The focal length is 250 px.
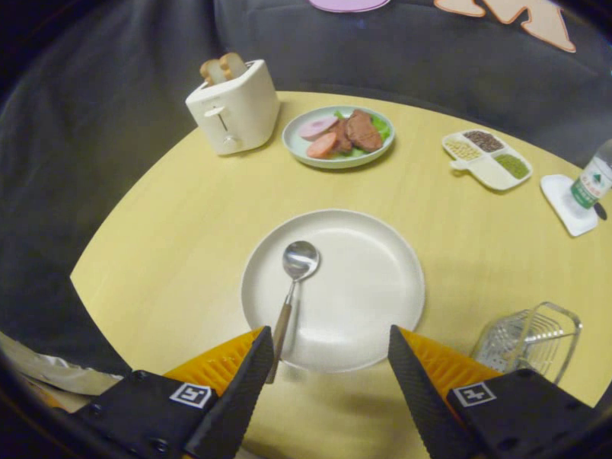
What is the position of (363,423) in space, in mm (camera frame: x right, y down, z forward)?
(53, 243, 186)

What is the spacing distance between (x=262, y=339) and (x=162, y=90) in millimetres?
1085

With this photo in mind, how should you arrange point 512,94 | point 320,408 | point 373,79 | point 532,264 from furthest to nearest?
1. point 373,79
2. point 512,94
3. point 532,264
4. point 320,408

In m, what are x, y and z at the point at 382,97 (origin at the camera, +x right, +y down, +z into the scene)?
(0.206, -0.446, 0.604)

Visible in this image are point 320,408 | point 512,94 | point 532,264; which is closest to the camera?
point 320,408

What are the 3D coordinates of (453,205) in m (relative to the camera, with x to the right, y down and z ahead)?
(0.220, -0.044, 0.328)

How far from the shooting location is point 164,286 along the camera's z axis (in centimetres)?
33.7

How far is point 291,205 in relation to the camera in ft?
1.25

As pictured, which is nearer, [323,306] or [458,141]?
[323,306]

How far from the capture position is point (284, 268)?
0.31m

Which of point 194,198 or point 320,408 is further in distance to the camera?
point 194,198

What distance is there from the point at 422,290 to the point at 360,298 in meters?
0.07

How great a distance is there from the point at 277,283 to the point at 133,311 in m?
0.27

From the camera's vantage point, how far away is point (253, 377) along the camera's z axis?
3.90 inches

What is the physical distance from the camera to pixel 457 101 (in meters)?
0.48

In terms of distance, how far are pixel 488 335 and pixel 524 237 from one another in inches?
7.58

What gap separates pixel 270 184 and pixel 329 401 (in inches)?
14.78

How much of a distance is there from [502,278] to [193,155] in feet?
2.18

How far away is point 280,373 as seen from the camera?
0.24 metres

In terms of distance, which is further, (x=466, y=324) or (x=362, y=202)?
(x=362, y=202)

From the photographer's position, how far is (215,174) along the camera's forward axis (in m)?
0.47

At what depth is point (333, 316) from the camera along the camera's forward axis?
0.27 meters

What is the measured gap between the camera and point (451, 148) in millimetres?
385
